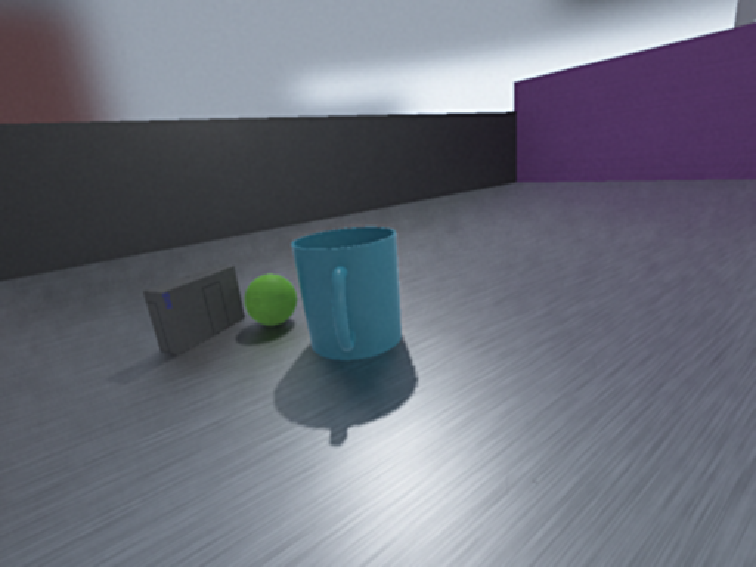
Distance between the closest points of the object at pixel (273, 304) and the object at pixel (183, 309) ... 0.8 inches
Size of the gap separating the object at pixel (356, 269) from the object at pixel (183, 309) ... 4.4 inches
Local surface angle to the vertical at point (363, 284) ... 2 deg
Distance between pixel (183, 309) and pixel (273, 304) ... 3.4 inches
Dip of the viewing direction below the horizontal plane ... 18 deg
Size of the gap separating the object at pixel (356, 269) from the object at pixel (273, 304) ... 1.4 inches
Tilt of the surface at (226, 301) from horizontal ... 90 deg
